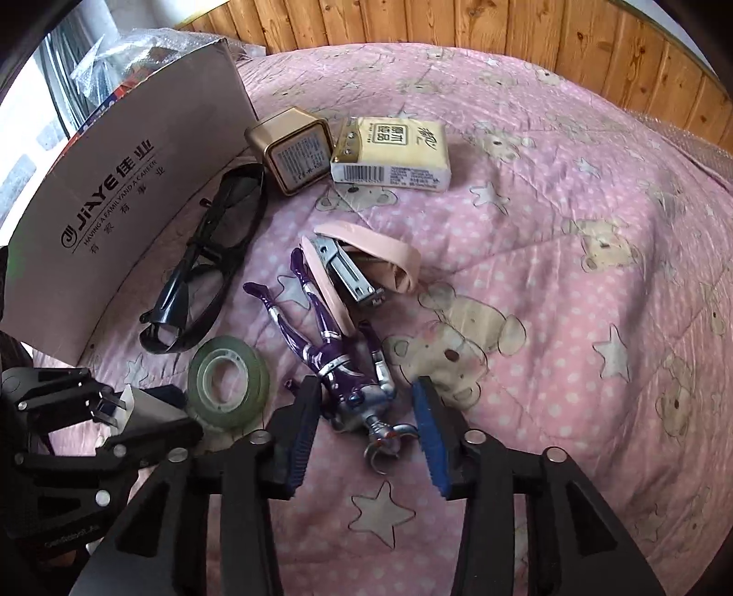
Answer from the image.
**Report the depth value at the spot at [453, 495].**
0.062 m

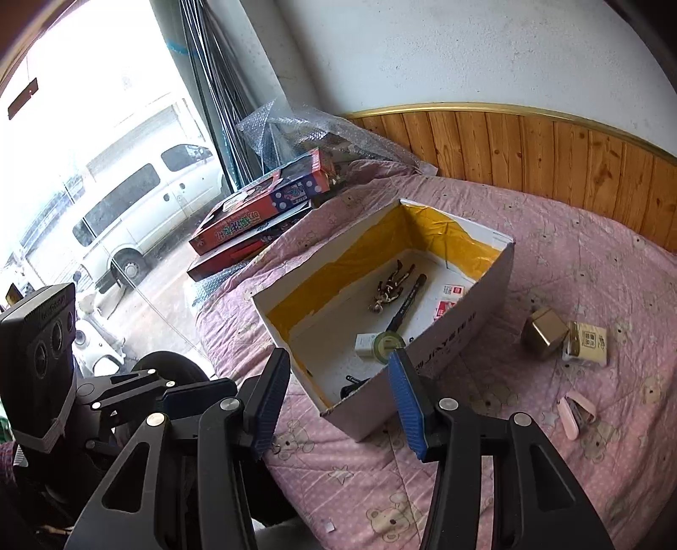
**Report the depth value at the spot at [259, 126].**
0.799 m

